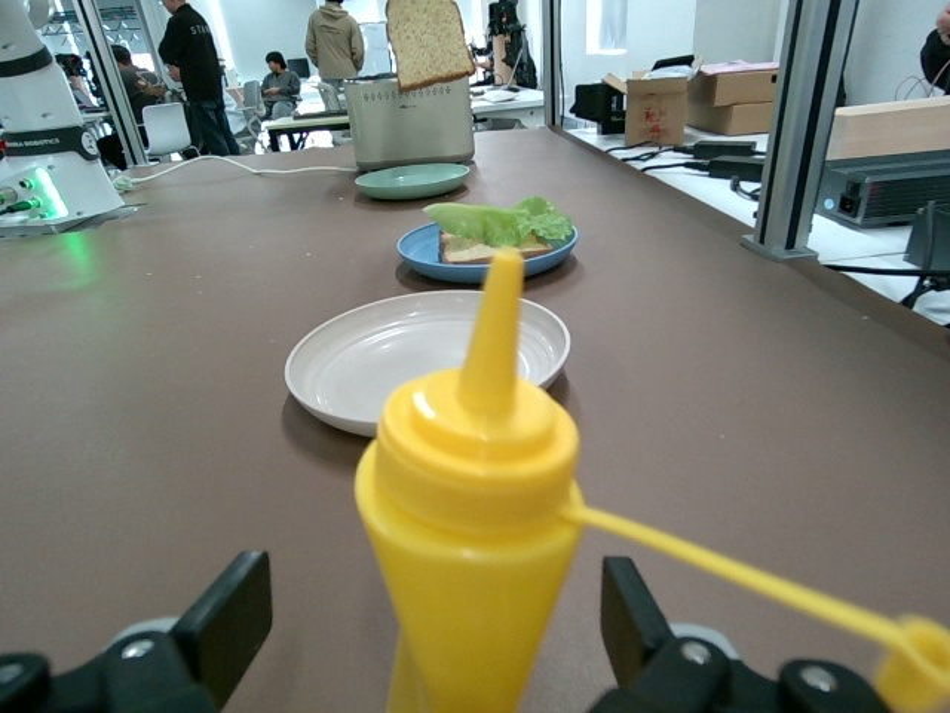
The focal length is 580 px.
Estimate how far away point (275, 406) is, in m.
0.398
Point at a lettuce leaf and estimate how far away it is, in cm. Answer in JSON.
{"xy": [496, 226], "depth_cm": 62.0}
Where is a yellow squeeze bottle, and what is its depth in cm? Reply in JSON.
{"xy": [466, 486], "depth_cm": 10.7}
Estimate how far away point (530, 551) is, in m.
0.114
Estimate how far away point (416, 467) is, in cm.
10.8
